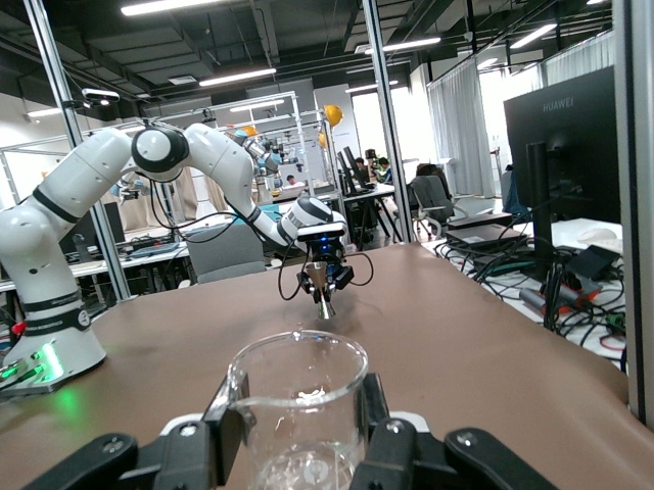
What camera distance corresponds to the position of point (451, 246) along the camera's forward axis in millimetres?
1338

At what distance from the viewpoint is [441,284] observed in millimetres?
1049

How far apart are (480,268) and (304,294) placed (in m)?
0.505

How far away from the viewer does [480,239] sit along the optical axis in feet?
4.150

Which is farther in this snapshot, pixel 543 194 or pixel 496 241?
pixel 496 241

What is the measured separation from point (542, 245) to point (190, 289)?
3.958ft

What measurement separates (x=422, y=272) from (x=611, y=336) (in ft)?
1.843

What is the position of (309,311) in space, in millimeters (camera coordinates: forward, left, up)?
(1031, 53, -170)

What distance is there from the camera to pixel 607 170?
805 millimetres

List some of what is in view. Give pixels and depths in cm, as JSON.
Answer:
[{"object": "dark monitor", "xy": [560, 153], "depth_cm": 92.6}]

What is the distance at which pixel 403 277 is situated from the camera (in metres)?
1.168

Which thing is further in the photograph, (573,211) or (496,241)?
(496,241)

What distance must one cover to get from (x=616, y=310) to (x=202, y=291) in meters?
1.246

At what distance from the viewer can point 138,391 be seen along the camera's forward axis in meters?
0.771

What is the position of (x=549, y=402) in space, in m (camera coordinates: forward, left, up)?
(0.520, -0.291, -0.207)

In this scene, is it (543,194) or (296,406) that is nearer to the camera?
(296,406)

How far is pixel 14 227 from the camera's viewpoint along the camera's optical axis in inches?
30.15

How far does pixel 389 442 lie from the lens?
10.8 centimetres
